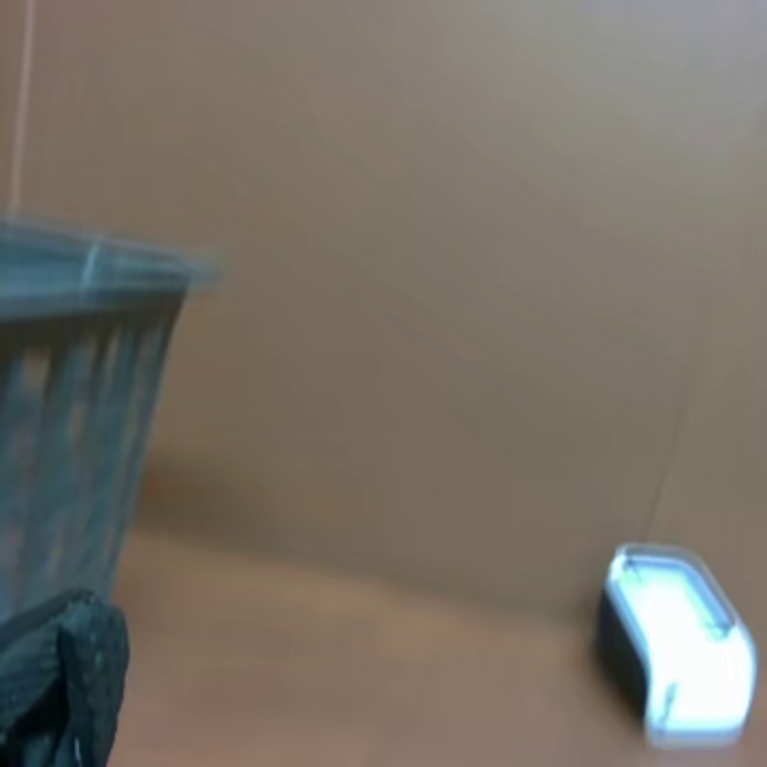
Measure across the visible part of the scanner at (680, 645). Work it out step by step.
True span ≈ 12.2 cm
Endpoints: (597, 645), (753, 645)
Span in the image = 753 - 597 = 156 px
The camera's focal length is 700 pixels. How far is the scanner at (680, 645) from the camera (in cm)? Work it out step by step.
Distance = focal length · true span / span in the image = 700 · 12.2 / 156 = 54.7 cm
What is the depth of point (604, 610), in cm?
58.3
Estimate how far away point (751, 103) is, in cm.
57.3
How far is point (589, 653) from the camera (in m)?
0.597
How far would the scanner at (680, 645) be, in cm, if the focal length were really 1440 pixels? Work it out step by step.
Distance = focal length · true span / span in the image = 1440 · 12.2 / 156 = 112.6 cm
